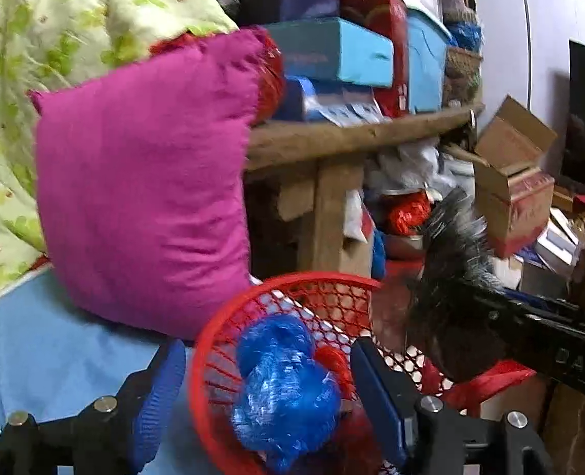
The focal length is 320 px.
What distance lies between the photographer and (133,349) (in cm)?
38.0

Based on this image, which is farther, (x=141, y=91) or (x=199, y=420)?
(x=141, y=91)

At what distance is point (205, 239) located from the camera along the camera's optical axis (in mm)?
305

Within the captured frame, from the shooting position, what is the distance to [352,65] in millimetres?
478

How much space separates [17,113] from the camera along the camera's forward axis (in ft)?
1.636

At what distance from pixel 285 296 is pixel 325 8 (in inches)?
23.69

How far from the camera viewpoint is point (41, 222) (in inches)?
13.81

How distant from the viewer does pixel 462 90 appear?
1302mm

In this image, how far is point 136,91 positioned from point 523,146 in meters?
1.829

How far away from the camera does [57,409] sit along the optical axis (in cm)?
27.1

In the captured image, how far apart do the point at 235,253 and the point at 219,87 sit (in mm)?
172

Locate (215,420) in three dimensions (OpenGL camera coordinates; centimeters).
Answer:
(-5.2, -12.6, -18.7)

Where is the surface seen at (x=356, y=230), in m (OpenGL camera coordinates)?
(0.163, 0.019, -0.796)

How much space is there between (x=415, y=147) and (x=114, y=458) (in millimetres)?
1134

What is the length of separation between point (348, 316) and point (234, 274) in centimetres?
13.5

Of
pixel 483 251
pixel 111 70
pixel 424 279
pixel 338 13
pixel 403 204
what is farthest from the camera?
pixel 403 204

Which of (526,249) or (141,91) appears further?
(526,249)

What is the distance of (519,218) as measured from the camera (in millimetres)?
1195

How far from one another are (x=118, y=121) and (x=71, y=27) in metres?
0.428

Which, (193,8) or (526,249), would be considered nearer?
(193,8)

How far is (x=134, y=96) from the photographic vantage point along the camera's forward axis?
0.270m

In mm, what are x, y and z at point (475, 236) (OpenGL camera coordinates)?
(106, 3, -161)

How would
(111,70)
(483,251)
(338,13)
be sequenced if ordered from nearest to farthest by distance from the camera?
1. (483,251)
2. (111,70)
3. (338,13)
